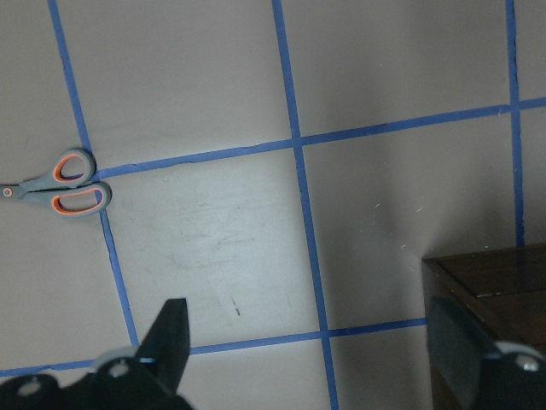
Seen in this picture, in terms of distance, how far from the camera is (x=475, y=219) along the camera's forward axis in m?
0.455

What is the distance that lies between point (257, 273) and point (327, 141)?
17.6 centimetres

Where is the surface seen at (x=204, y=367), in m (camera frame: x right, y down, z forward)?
(-0.096, 0.208, 0.506)

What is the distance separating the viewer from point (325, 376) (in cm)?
50.3

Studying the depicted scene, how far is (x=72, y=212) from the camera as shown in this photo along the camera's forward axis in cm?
47.0

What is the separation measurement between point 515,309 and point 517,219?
0.503 ft

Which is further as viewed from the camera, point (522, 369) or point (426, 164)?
point (426, 164)

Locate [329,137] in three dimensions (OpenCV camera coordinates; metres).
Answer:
(0.055, -0.074, 0.444)

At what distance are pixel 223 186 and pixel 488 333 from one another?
0.297 m

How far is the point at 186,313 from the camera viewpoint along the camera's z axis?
0.137 metres

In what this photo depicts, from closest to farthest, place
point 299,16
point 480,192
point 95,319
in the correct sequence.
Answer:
1. point 299,16
2. point 480,192
3. point 95,319

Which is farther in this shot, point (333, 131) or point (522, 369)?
point (333, 131)

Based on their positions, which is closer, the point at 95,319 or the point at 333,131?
the point at 333,131

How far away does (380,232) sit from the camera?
0.463 m

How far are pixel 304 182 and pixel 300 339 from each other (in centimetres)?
19.6

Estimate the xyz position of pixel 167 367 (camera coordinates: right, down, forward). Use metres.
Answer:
(-0.031, 0.046, 0.111)

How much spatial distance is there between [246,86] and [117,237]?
23.4 centimetres

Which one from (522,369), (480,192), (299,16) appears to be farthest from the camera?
(480,192)

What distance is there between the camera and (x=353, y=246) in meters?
0.467

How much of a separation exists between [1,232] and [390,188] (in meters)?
0.466

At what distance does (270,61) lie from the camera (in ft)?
1.410

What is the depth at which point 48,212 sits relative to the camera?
0.474 m

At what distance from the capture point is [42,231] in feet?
1.571
